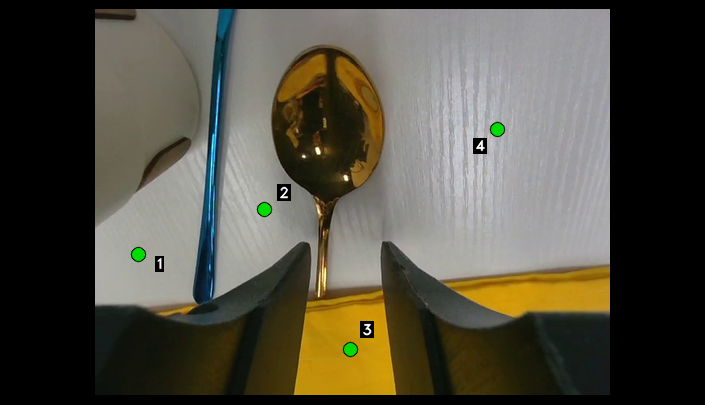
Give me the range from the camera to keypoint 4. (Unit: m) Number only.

0.129

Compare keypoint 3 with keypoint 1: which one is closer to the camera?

keypoint 1

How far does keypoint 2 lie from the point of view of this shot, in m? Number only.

0.150

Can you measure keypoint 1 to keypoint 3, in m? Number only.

0.133

